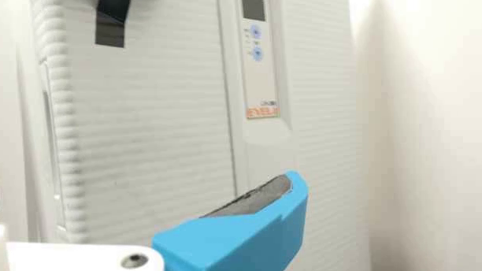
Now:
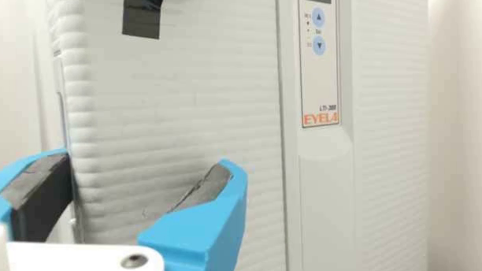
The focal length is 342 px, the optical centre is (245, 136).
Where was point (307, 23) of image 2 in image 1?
[246, 36]
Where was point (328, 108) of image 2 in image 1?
[268, 103]
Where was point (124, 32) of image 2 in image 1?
[96, 43]
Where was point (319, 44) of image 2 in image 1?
[257, 53]
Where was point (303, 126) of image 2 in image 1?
[248, 117]
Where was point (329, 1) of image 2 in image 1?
[264, 19]
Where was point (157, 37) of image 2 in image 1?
[122, 46]
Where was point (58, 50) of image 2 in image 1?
[44, 56]
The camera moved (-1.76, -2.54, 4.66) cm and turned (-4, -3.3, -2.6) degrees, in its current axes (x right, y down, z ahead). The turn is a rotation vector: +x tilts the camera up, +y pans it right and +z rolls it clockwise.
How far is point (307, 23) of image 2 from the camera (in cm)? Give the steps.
Match in image 1: (246, 36)
Lens distortion: small
With the camera's turn undone = (246, 36) rotated by (4, 3.3, 2.6) degrees = (271, 10)
Parallax in x = 271 − 307 = -36 px
Pixels from centre = 271 − 245 = 26 px
Depth = (focal length × move right − pixels from centre × move ahead) / parallax = (342 × (-1.76) − 26 × 4.66) / (-36) = (-601.92 − 121.16) / (-36) = -723.08 / (-36) = 20.1 cm
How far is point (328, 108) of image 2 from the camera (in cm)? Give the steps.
Match in image 1: (268, 103)
Lens distortion: small
With the camera's turn undone = (268, 103) rotated by (4, 3.3, 2.6) degrees = (290, 80)
Parallax in x = 290 − 328 = -38 px
Pixels from centre = 290 − 245 = 45 px
Depth = (focal length × move right − pixels from centre × move ahead) / parallax = (342 × (-1.76) − 45 × 4.66) / (-38) = (-601.92 − 209.7) / (-38) = -811.62 / (-38) = 21.4 cm
